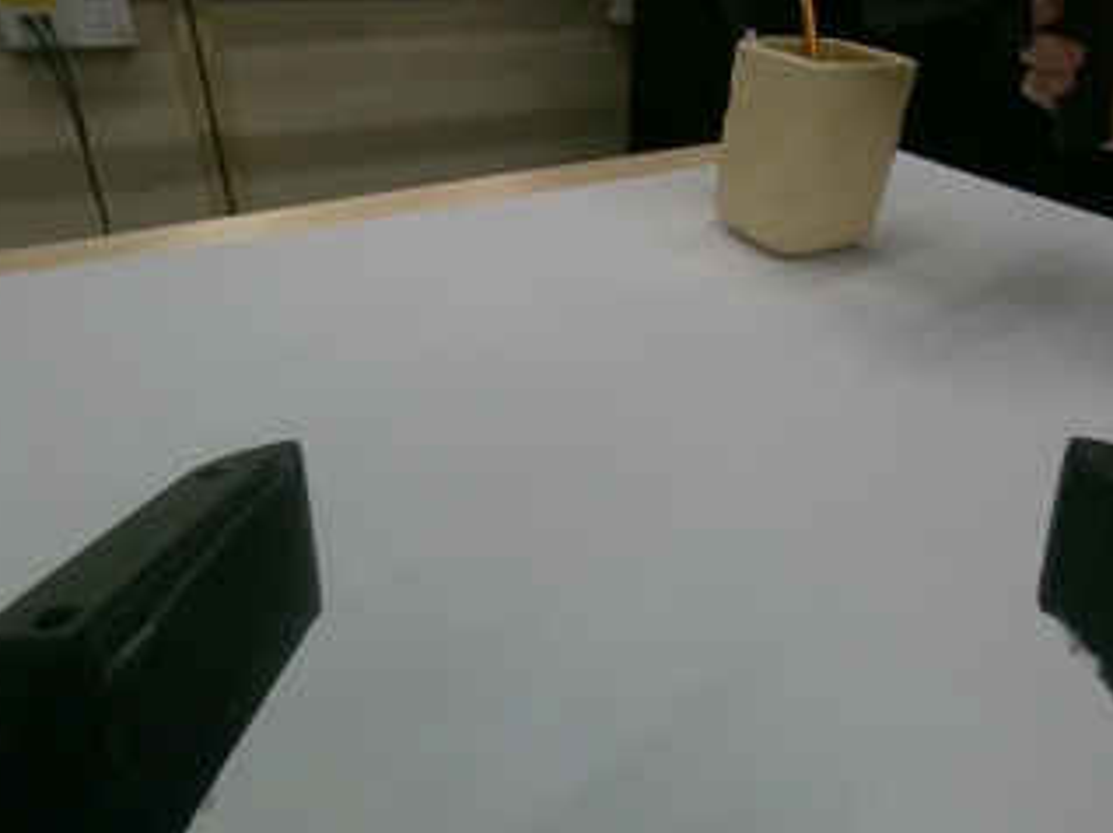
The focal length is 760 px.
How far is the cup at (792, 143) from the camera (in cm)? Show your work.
Actual span ≈ 9.8 cm
Edge pixels: (725, 131), (891, 161)
Apparent span = √((891 - 725)² + (161 - 131)²) = 169 px
Depth = focal length · actual span / apparent span = 760 · 9.8 / 169 = 44.1 cm
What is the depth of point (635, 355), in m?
0.353
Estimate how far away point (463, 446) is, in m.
0.288
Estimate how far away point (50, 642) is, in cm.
5.5
